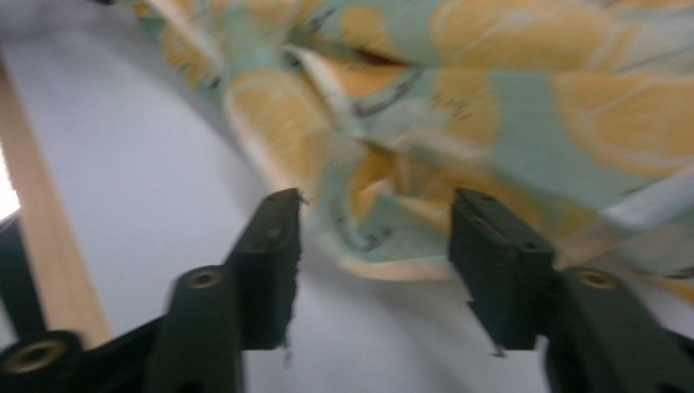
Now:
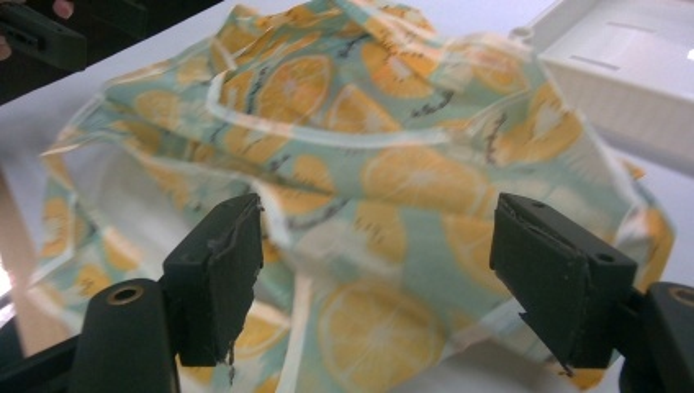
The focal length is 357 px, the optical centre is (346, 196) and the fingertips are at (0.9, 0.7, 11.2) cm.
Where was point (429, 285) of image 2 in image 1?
[531, 171]
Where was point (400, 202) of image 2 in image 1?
[489, 61]
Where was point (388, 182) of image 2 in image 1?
[469, 29]
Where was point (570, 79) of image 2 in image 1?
out of view
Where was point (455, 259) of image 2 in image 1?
[570, 133]
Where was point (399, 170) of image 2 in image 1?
[486, 12]
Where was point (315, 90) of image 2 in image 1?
out of view
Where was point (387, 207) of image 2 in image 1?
[473, 73]
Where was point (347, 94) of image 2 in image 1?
out of view
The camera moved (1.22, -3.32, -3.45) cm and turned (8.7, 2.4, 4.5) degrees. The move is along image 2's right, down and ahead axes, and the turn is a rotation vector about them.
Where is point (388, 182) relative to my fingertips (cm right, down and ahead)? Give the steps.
Same point in image 1: (469, 29)
Lens distortion: small
Without the rotation = (469, 29) rotated by (-8.7, -2.4, -4.5) degrees = (436, 85)
Disparity in y = 85 - 182 = -97 px
Pixels from centre = 85 - 196 = -111 px
Depth = (focal length * move down - pixels from centre * move ahead) / disparity = (357 * (-3.32) - (-111) * (-3.45)) / (-97) = (-1185.24 - 382.95) / (-97) = -1568.19 / (-97) = 16.2 cm
Right of the camera = (x - centre x) * depth / focal length = (388 - 346) * 16.2 / 357 = 1.9 cm
Down from the camera = (y - centre y) * depth / focal length = (182 - 196) * 16.2 / 357 = -0.6 cm
Offset = (right, down, depth) - fingertips = (1.9, -0.6, 16.2) - (0.9, 0.7, 11.2) = (1.0, -1.3, 5.0) cm
Between the fingers? no
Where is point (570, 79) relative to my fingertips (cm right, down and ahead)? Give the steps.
Same point in image 1: out of view, so can't triangulate
Estimated depth ≈ 22.6 cm
Right of the camera ≈ 14.3 cm
Down from the camera ≈ -7.5 cm
Offset = (right, down, depth) - fingertips = (14.3, -7.5, 22.6) - (0.9, 0.7, 11.2) = (13.4, -8.2, 11.4) cm
Between the fingers? no
